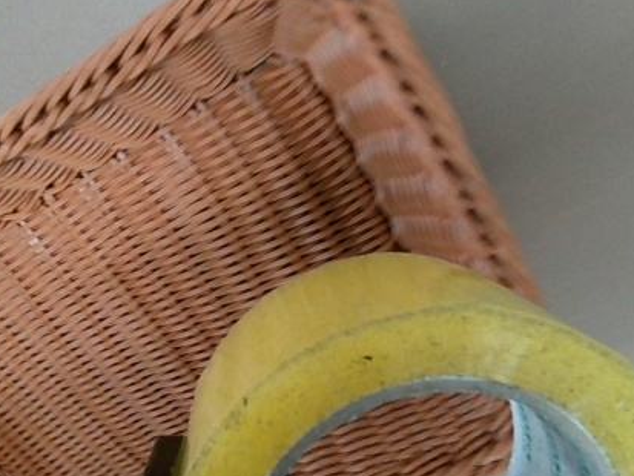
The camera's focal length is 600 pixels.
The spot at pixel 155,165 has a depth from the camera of 26.5 centimeters.
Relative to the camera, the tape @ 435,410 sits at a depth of 30.0 centimeters.
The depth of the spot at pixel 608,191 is 29.3 centimeters.
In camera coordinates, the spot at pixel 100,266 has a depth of 28.4 centimeters.
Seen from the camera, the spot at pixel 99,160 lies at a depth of 25.6 centimeters.
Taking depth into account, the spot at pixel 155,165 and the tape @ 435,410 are 18.0 centimeters apart.
